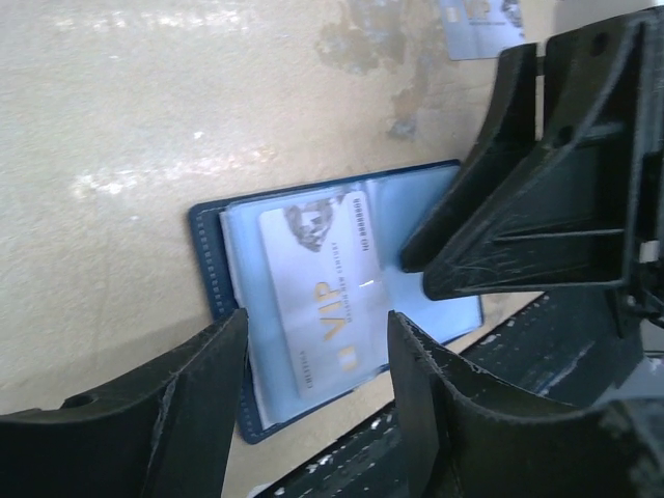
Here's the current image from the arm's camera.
In this image, point 602,302 is behind point 506,221 by roughly 182 mm.
The Euclidean distance from point 506,221 to point 602,302 measures 248 mm.
Between point 560,231 and point 302,454, the nearer to the camera turns out to be point 560,231.
In the depth comparison of point 239,447 and point 135,98, the closer one is point 135,98.
The distance between the lens and point 138,167 is 149 mm.
